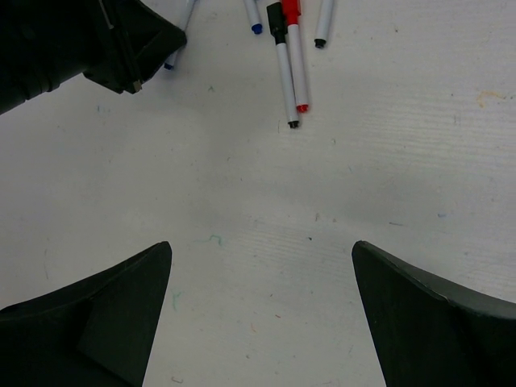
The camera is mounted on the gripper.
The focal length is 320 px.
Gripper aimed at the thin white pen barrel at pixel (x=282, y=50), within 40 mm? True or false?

true

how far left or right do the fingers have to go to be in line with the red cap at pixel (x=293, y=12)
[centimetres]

Centering the tool tip on the red cap at pixel (x=293, y=12) calls for a sideways translation of 2.5 cm to the right.

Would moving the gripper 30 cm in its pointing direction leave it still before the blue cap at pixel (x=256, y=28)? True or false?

false

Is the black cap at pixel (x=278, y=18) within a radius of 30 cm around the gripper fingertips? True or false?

true

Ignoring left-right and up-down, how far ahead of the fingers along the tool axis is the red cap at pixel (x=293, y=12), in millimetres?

Projected onto the approach axis, the distance from the fingertips to the red cap at pixel (x=293, y=12) comes to 201 mm.

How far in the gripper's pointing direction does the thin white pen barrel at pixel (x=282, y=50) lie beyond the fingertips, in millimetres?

Projected onto the approach axis, the distance from the fingertips to the thin white pen barrel at pixel (x=282, y=50) comes to 183 mm.

